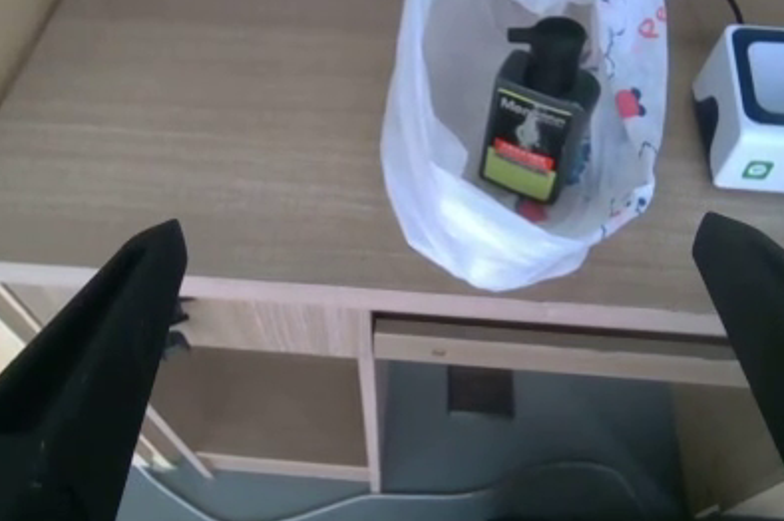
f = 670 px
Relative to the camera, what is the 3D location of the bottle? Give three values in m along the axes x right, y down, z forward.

0.107, -0.110, 0.404

